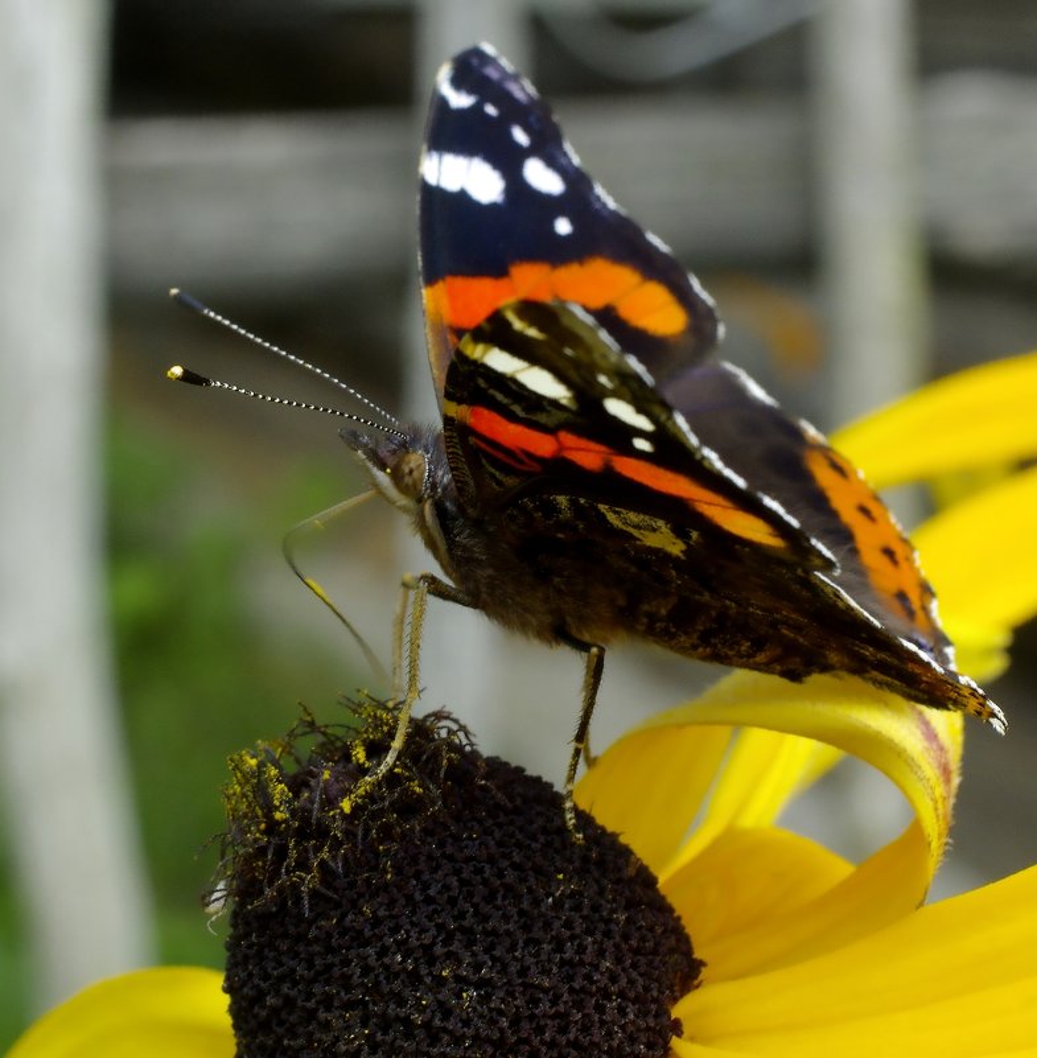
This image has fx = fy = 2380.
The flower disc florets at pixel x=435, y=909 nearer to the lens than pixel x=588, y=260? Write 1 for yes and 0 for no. 1
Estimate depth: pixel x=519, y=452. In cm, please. 10.0 centimeters.
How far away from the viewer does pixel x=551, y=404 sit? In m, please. 0.095 meters.
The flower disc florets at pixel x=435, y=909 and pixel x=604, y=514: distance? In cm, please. 1.9 centimeters.
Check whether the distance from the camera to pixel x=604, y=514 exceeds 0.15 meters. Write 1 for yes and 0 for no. 0
